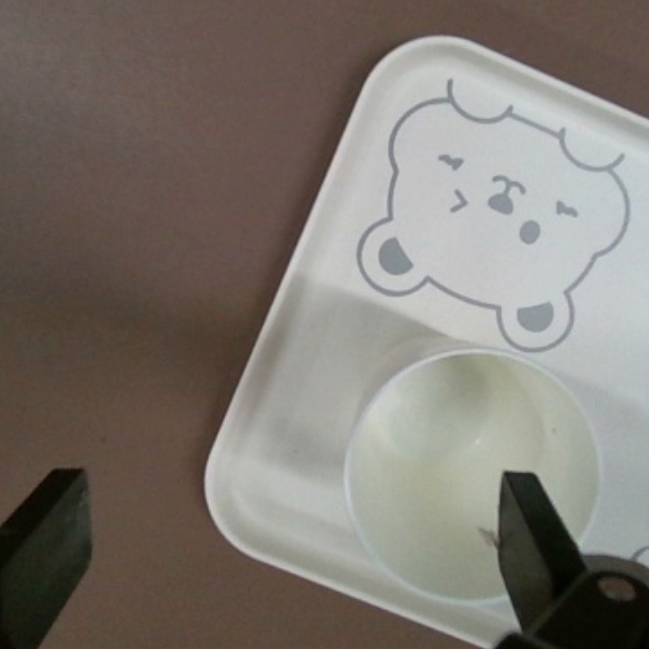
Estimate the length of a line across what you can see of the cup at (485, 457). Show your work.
Real size ≈ 7.7 cm
Edges: (368, 547), (569, 393)
Size in the image = √((569 - 368)² + (547 - 393)²) = 253 px
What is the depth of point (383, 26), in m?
0.283
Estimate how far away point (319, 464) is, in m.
0.285
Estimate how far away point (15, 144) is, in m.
0.282
